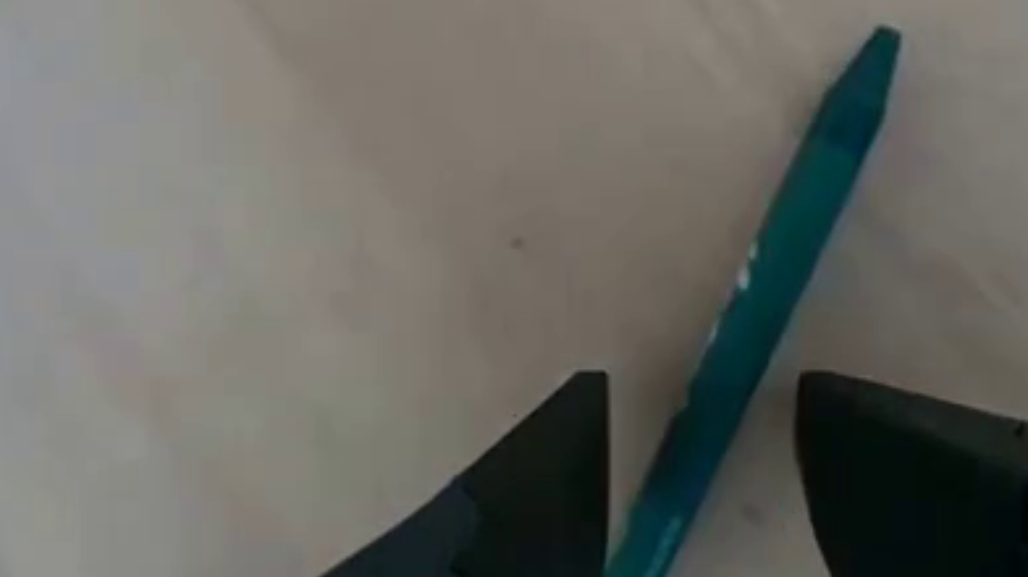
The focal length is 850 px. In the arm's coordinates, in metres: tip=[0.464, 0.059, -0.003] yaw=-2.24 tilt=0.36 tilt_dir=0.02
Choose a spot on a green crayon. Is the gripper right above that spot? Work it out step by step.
Green crayon: pixel (753, 323)
Going straight down, the gripper lands at: (730, 388)
Error right in the image ≈ 0.003 m
Error up in the image ≈ 0.010 m
Image right, in the arm's axes = (cos(yaw), sin(yaw)) = (cos(-2.24), sin(-2.24)) = (-0.620, -0.784)
Image up, in the arm's axes = (-sin(yaw), cos(yaw)) = (0.784, -0.620)
Move = error right × image right + error up × image up = 0.003 × (-0.620, -0.784) + 0.010 × (0.784, -0.620) = (0.006, -0.009) m
Target = tip + move = (0.464, 0.059) + (0.006, -0.009) = (0.470, 0.050) m
Distance to move = √(0.006² + (-0.009)²) = 0.011 m
Lined up (within 0.02 m)? 0.011 < 0.02, so yes
